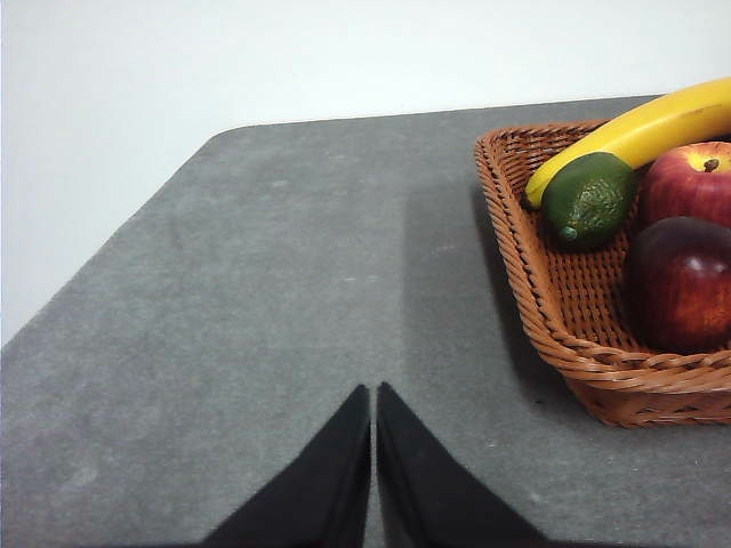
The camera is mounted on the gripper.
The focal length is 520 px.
If this photo were printed as a transparency, would the red-and-yellow apple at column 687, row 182 appear on the left or right when viewed face-up?
1) left
2) right
=> 2
Would the green fruit at column 589, row 194 be on the right or left hand side of a person looking over the camera's shoulder?
1) left
2) right
=> 2
